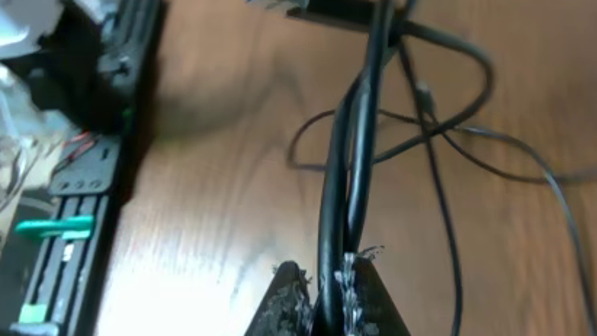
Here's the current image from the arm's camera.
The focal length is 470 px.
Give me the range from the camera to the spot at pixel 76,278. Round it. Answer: Looks like 18 inches.
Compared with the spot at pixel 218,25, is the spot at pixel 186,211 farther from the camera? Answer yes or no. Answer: no
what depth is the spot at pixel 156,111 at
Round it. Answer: Around 22 inches.
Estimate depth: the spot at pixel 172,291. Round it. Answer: That's 18 inches.
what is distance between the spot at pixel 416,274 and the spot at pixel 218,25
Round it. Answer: roughly 16 inches
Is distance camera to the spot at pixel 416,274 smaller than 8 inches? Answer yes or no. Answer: no
